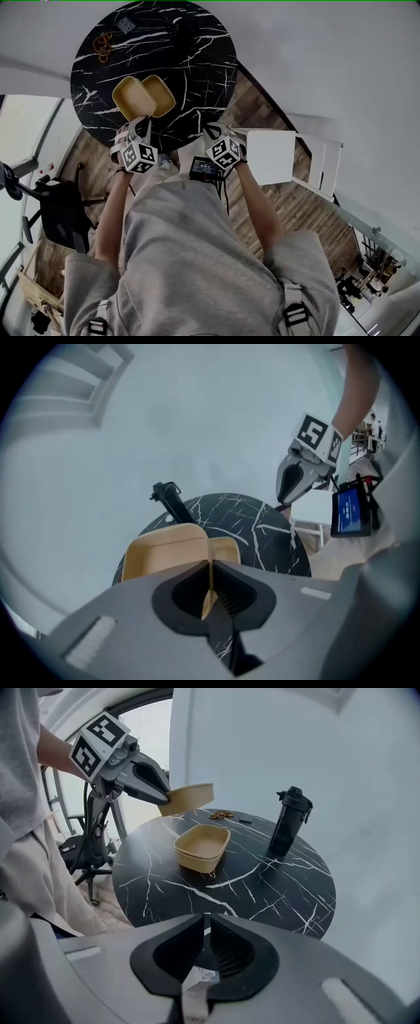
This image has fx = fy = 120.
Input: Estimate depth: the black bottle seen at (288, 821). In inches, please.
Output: It's about 12.1 inches away.
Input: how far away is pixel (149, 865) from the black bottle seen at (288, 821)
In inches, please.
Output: The distance is about 16.5 inches.
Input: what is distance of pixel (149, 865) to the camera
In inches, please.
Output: Estimated at 11.0 inches.
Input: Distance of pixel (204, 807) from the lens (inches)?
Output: Somewhere near 30.6 inches.
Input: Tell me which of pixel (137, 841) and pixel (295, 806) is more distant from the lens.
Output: Pixel (137, 841) is farther.
